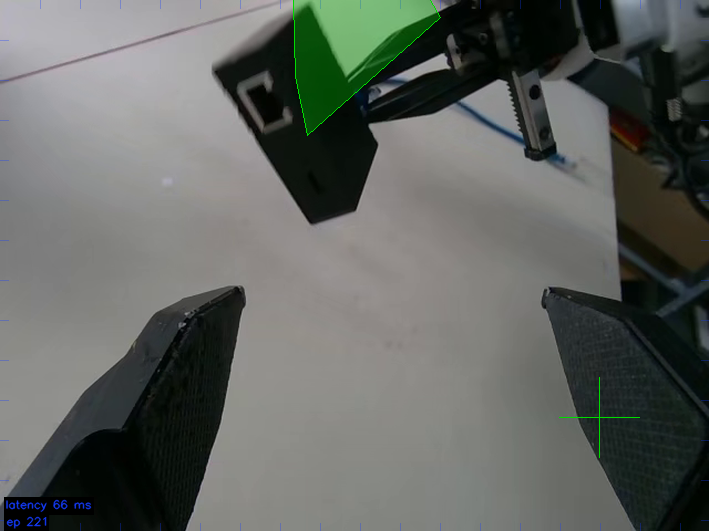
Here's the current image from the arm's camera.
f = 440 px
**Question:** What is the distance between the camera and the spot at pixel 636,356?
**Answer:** 0.068 metres.

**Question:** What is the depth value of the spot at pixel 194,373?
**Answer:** 0.072 metres.

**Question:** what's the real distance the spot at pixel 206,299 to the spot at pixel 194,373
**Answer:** 0.019 metres.

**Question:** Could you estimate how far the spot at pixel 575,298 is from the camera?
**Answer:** 0.089 metres.

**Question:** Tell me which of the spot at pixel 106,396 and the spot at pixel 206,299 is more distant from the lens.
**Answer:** The spot at pixel 206,299.

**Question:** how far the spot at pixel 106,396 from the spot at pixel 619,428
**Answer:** 0.081 metres.

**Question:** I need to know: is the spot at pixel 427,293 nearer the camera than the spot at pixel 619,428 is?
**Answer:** No.

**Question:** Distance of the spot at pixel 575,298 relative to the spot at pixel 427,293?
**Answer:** 0.163 metres.

